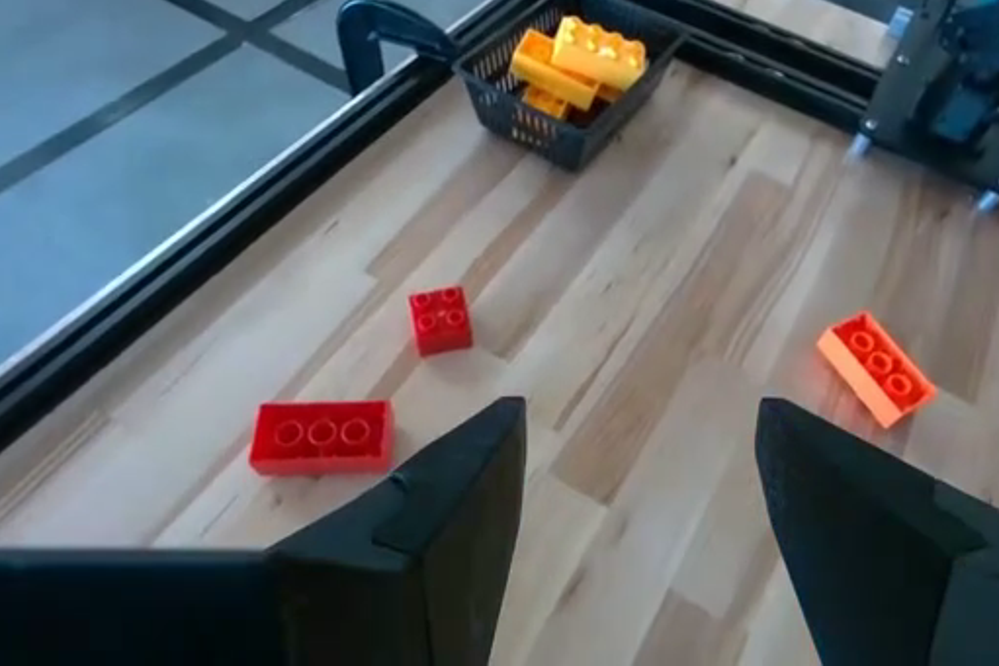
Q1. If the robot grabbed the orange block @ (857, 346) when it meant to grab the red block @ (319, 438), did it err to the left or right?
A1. Right.

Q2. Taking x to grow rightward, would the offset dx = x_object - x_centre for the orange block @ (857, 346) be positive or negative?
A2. Positive.

